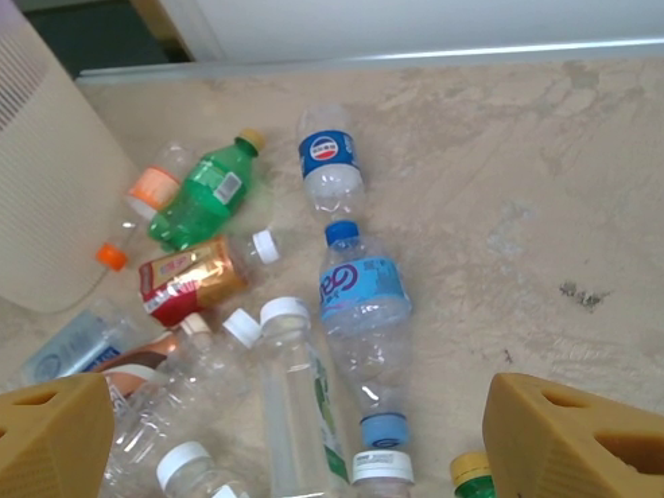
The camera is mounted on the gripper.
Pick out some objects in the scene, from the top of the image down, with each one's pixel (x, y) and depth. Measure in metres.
1. clear plastic bottle: [332, 172], 0.494 m
2. clear plastic bottle: [158, 185], 0.567 m
3. green plastic bottle: [212, 193], 0.539 m
4. clear plastic bottle: [198, 277], 0.475 m
5. clear plastic bottle: [365, 315], 0.406 m
6. clear plastic bottle: [101, 333], 0.480 m

